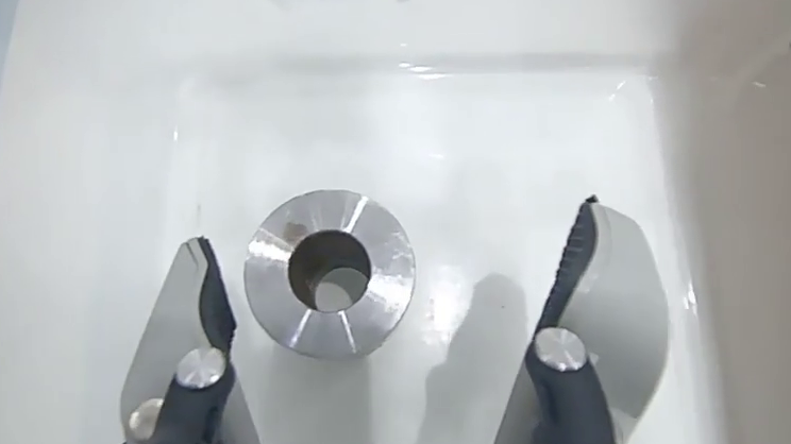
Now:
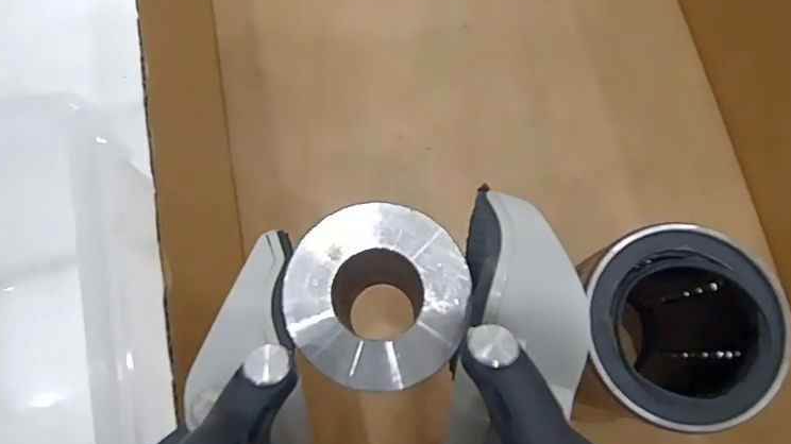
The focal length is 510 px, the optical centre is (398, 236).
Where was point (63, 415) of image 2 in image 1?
[462, 236]
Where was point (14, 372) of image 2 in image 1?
[398, 173]
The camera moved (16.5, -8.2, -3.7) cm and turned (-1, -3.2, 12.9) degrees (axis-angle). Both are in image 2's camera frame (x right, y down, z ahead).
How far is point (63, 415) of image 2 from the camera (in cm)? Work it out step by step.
Match in image 1: (462, 236)
Lens distortion: small
Without the rotation = (462, 236) rotated by (1, 3.2, -12.9) degrees = (488, 210)
Disparity in x = 488 − 63 = 425 px
Pixels from centre = 488 − 398 = 90 px
Depth = (focal length × move right − pixels from centre × move ahead) / disparity = (510 × 16.5 − 90 × (-3.7)) / 425 = (8415 − (-333)) / 425 = 8748 / 425 = 20.6 cm
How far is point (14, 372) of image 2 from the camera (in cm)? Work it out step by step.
Match in image 1: (398, 173)
Lens distortion: too large to triangulate
Estimated depth ≈ 20.9 cm
